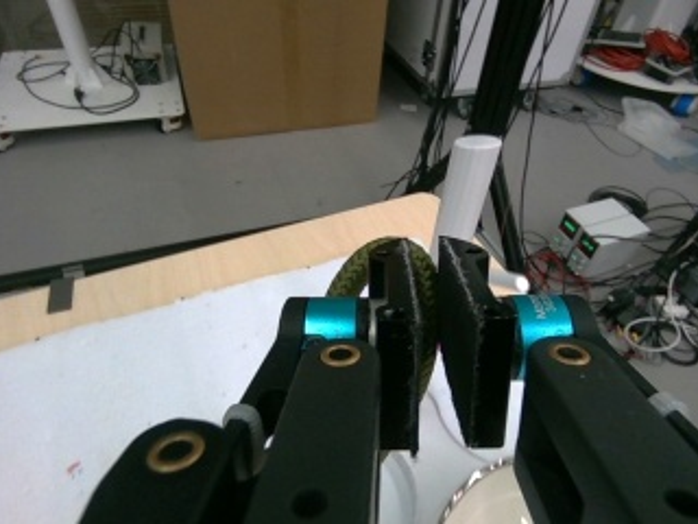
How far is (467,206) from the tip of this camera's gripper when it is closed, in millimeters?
114

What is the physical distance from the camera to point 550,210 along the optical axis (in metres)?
1.69

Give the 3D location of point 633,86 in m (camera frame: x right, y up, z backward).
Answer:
(1.518, 0.937, -2.429)

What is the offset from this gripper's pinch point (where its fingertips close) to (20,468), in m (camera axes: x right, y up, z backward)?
(-0.250, -0.142, -0.240)

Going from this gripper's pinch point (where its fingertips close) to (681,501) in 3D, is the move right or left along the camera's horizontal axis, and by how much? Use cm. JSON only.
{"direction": "right", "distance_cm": 1.7}

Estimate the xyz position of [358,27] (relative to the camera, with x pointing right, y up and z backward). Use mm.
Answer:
(37, 832, -1675)

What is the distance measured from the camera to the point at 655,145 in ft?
6.77

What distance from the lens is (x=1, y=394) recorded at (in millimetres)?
392

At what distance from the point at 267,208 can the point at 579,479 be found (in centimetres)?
158.4

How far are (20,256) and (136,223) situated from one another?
31.5cm

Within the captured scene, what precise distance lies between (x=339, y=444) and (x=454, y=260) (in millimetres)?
49

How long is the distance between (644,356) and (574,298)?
4.581 feet

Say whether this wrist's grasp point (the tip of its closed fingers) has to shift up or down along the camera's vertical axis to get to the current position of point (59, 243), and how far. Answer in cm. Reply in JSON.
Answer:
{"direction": "up", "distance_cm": 6.1}

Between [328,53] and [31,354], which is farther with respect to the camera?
[328,53]

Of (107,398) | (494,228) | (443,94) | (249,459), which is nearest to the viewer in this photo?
(249,459)

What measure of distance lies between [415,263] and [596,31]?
2.86 m

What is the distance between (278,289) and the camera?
483mm

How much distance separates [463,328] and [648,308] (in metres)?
1.51

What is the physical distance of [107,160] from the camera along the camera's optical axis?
1743 millimetres

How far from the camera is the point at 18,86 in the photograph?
1883 millimetres

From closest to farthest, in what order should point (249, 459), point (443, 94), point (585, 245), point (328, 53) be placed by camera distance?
1. point (249, 459)
2. point (443, 94)
3. point (585, 245)
4. point (328, 53)

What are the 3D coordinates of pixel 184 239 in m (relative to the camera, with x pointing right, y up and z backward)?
(-0.501, 0.070, -1.478)

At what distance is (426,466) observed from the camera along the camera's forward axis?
349mm

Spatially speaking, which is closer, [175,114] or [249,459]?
[249,459]

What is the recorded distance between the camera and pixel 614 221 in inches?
54.36

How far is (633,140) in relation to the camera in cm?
208.0

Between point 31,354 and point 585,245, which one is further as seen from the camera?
point 585,245
